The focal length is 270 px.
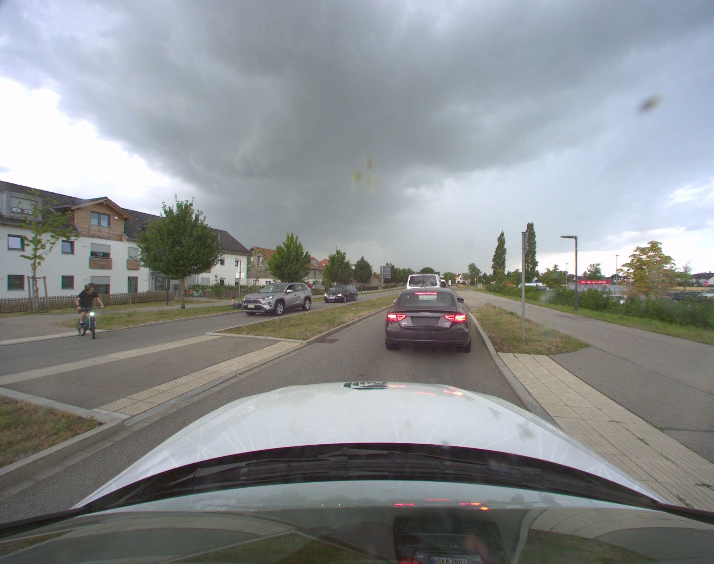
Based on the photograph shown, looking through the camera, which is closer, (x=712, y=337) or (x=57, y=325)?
(x=712, y=337)

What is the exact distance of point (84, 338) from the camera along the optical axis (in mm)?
7934

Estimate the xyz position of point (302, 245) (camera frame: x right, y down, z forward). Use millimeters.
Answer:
(-6102, -3520, 27569)

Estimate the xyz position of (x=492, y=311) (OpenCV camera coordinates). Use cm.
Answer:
(661, 153, 1350)

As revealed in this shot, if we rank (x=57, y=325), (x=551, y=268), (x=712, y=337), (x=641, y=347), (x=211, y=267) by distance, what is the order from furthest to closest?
(x=551, y=268) > (x=211, y=267) > (x=57, y=325) > (x=712, y=337) > (x=641, y=347)

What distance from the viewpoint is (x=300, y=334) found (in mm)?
7579

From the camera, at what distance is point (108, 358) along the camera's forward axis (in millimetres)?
5470

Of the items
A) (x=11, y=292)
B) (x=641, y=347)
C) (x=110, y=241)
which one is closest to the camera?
(x=641, y=347)

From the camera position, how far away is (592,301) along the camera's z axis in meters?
18.7

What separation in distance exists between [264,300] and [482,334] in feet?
30.9

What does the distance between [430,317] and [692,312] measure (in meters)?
13.4

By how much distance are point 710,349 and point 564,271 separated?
28.6 meters

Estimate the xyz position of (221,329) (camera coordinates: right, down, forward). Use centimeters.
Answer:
(-466, 162, 887)

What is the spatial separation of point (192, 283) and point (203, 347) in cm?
3153

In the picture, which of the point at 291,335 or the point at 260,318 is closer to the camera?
the point at 291,335

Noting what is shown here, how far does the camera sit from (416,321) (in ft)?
17.1

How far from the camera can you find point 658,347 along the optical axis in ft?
19.4

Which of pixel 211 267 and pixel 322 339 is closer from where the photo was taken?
pixel 322 339

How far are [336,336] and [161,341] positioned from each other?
4.73m

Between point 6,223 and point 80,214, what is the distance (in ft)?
15.3

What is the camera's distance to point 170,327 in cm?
980

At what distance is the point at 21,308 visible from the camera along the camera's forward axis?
1720cm

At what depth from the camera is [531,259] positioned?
7030 centimetres
